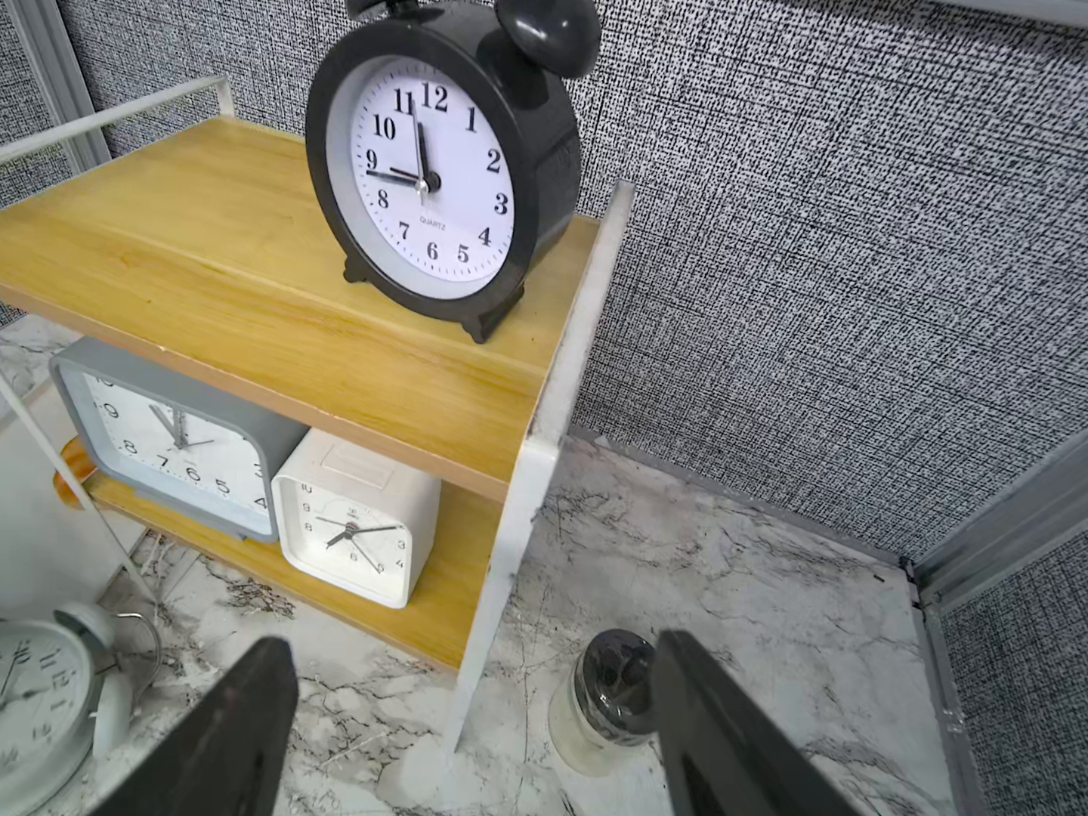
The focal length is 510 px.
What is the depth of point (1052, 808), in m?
0.416
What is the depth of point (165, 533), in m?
0.335
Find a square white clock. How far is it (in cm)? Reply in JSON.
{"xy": [358, 507], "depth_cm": 28.1}
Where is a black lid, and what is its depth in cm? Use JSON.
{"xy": [610, 673], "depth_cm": 34.7}
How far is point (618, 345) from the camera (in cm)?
60.2
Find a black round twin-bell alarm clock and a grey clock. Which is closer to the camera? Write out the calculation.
Black round twin-bell alarm clock: at (443, 148), depth ≈ 18.0 cm
Grey clock: at (182, 440), depth ≈ 30.7 cm
Comparison: 18.0 < 30.7
Answer: black round twin-bell alarm clock
